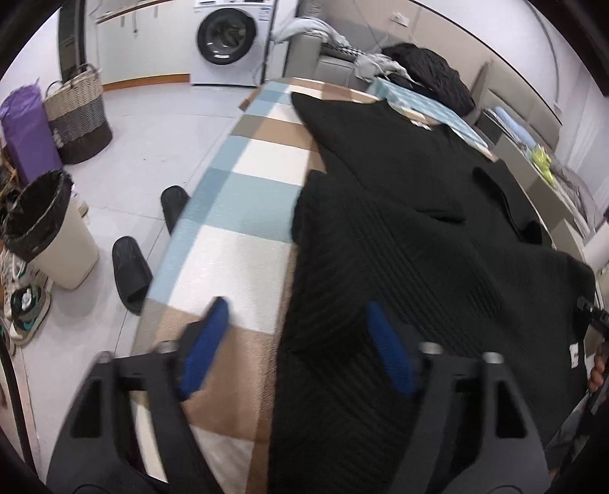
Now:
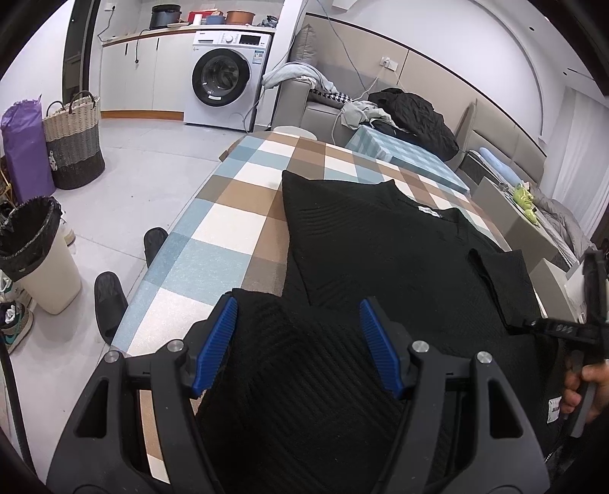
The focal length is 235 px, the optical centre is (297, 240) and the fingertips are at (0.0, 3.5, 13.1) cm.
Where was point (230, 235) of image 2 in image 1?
[273, 167]
